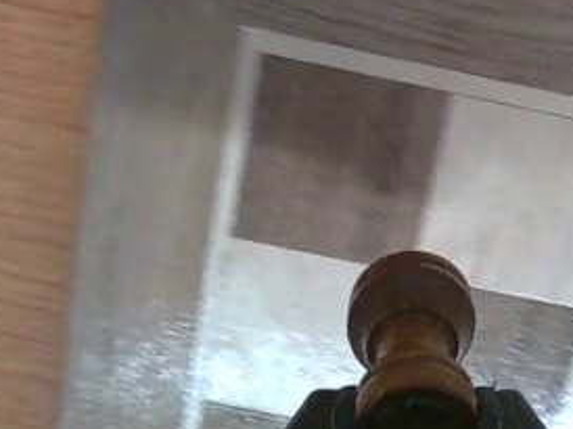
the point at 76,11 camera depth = 154 mm
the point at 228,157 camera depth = 132 mm
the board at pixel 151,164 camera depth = 134 mm
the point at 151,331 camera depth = 144 mm
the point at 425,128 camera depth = 125 mm
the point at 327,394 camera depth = 89 mm
